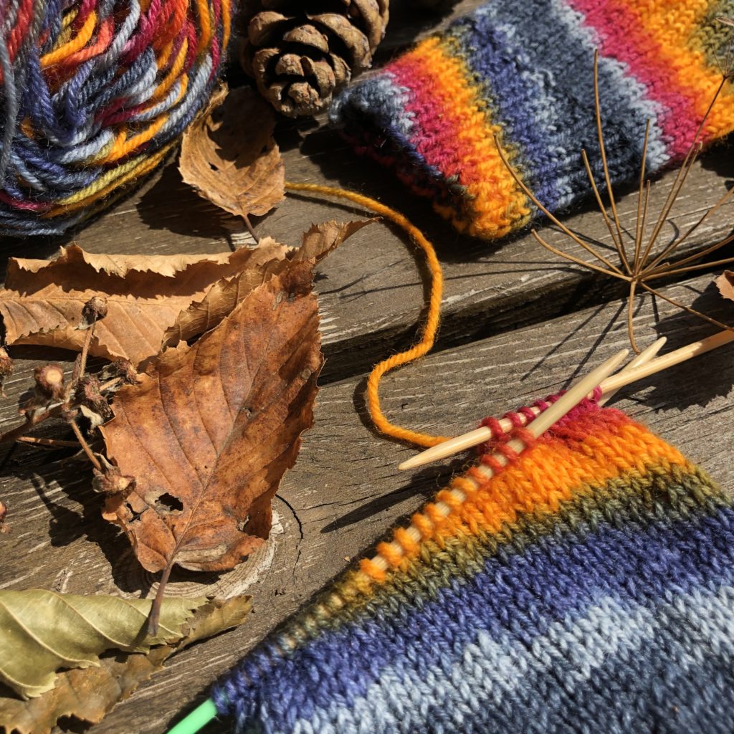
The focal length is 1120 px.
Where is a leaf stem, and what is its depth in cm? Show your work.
Pixel: (158, 601)
Edge pixels: (150, 634), (172, 558)
Span in the image = sqrt((172 - 150)^2 + (634 - 558)^2) = 79 px
True span ≈ 1.9 cm
Depth = focal length * true span / span in the image = 1120 * 1.9 / 79 = 26.9 cm
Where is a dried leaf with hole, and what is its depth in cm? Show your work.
Pixel: (218, 431)
Edge pixels: (145, 568), (306, 264)
Span in the image = sqrt((306 - 145)^2 + (568 - 264)^2) = 344 px
True span ≈ 9.0 cm
Depth = focal length * true span / span in the image = 1120 * 9.0 / 344 = 29.3 cm
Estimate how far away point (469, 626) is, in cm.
28.4
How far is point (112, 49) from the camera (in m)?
0.291
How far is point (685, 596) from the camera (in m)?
0.287
